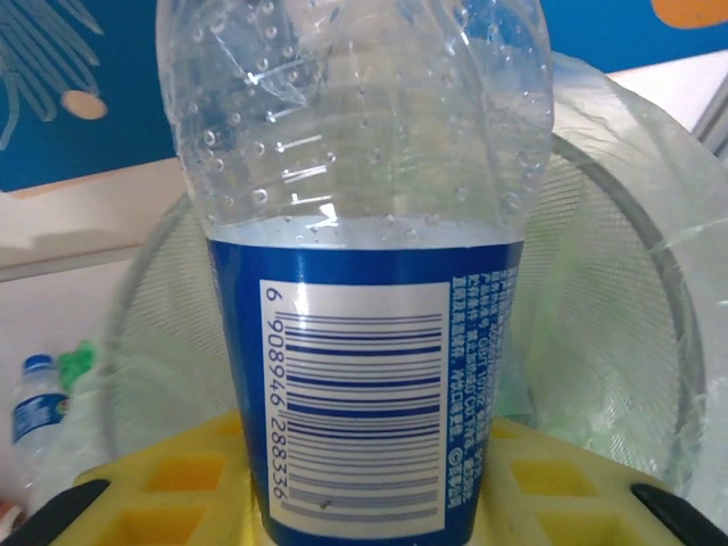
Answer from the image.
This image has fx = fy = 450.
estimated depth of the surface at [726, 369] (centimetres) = 15.4
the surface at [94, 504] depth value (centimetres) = 5.8
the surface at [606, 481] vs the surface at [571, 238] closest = surface at [606, 481]
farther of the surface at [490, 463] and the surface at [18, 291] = surface at [18, 291]
